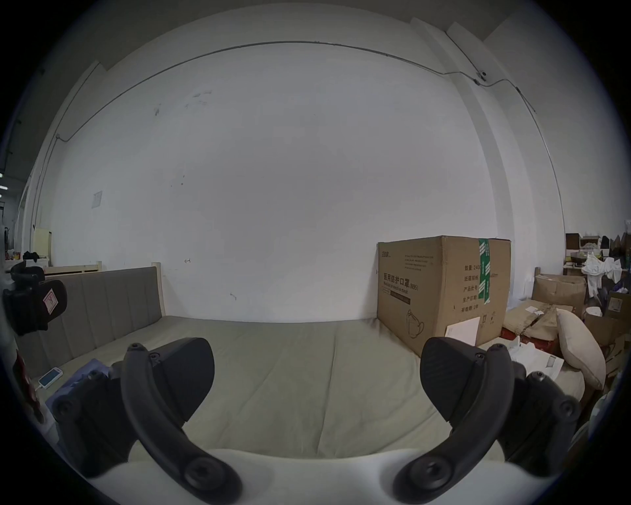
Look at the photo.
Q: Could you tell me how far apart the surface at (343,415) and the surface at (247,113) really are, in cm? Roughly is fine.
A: 174
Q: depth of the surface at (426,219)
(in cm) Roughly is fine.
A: 118
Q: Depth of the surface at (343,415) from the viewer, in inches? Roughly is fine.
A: 14
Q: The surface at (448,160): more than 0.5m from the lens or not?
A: yes
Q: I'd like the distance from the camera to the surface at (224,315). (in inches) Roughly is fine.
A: 42
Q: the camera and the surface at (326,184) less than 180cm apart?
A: yes
